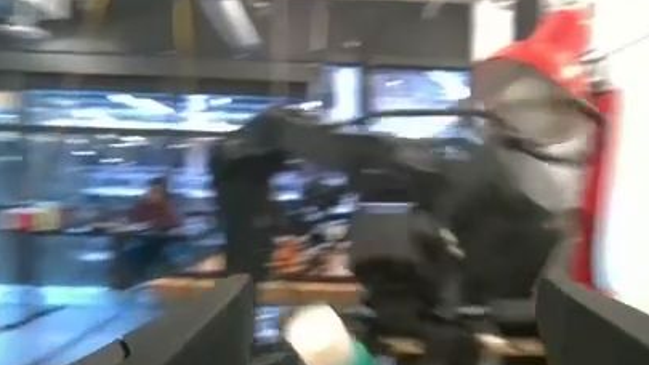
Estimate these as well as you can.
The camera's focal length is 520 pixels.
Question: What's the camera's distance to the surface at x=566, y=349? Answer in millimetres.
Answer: 91 millimetres.

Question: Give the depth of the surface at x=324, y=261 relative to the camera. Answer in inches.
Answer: 90.2 inches.

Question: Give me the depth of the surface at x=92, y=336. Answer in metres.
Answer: 3.880 metres.

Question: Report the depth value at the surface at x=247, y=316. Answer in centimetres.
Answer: 9.8 centimetres.

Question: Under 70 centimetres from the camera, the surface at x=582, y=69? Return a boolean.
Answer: True

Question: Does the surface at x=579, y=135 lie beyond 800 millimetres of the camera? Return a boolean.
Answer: False

